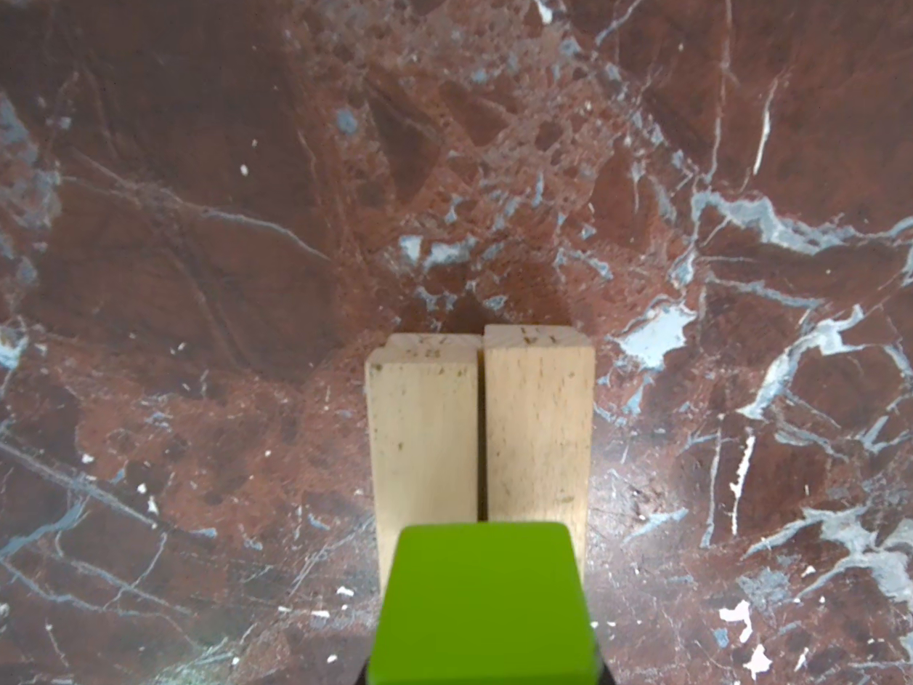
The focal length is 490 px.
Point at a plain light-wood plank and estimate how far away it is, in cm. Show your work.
Location: (540, 361)
Edges: (486, 449), (590, 449)
Size in the image = 590 - 486 = 104 px
Physical size ~ 2.4 cm
Distance from the camera = focal length * physical size / size in the image = 490 * 2.4 / 104 = 11.3 cm
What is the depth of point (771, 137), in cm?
12.6
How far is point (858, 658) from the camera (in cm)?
18.3
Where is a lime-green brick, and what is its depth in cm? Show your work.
Location: (482, 661)
Edges: (367, 676), (597, 676)
Size in the image = 597 - 367 = 230 px
Physical size ~ 3.0 cm
Distance from the camera = focal length * physical size / size in the image = 490 * 3.0 / 230 = 6.4 cm
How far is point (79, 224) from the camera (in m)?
0.119
